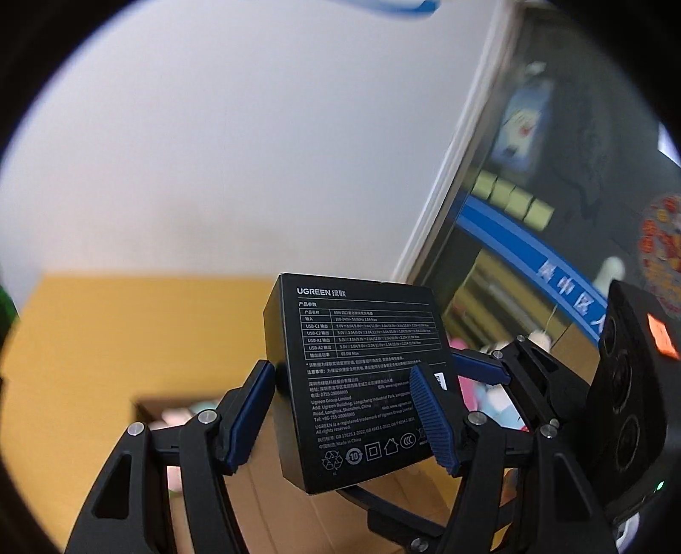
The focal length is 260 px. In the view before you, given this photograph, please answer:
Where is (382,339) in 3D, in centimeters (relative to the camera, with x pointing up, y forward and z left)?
(-2.3, 13.1, -2.0)

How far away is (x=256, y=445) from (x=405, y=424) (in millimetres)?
384

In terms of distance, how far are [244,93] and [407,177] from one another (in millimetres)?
544

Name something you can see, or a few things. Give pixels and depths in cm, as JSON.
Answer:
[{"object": "flat black charger box", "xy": [362, 384], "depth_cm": 11.7}, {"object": "white wall", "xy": [213, 149], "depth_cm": 50.6}]

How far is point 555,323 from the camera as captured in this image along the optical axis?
1.900 feet

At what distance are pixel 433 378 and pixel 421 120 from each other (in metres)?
0.802

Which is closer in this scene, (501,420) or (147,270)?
(501,420)

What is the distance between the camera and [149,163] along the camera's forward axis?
44.9 cm

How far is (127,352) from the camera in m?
0.423

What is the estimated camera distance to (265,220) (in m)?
0.685

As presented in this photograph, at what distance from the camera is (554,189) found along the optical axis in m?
0.552

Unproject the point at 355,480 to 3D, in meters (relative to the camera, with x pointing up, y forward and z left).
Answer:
(-0.081, 0.093, -0.005)

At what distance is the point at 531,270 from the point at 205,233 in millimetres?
961

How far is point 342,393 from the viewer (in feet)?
0.364

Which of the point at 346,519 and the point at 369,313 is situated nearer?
the point at 369,313

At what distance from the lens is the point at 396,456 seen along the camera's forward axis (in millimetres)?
106

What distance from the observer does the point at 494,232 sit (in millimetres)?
765

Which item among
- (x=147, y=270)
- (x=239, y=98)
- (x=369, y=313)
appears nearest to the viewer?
(x=369, y=313)
